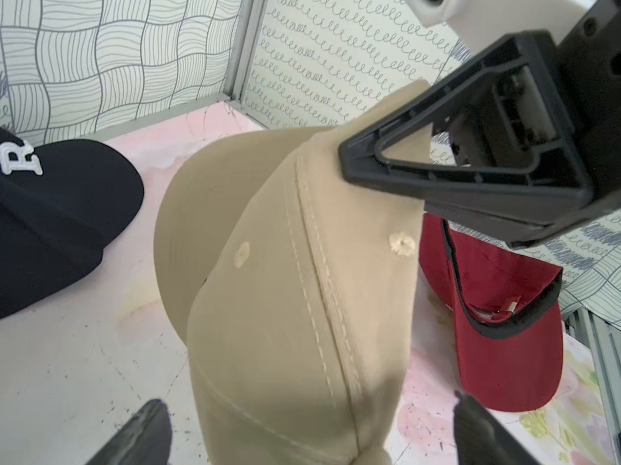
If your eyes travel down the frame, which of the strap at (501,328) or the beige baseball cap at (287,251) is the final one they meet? The strap
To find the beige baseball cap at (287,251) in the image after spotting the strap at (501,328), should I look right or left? Left
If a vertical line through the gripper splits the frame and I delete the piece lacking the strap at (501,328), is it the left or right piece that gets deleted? Left
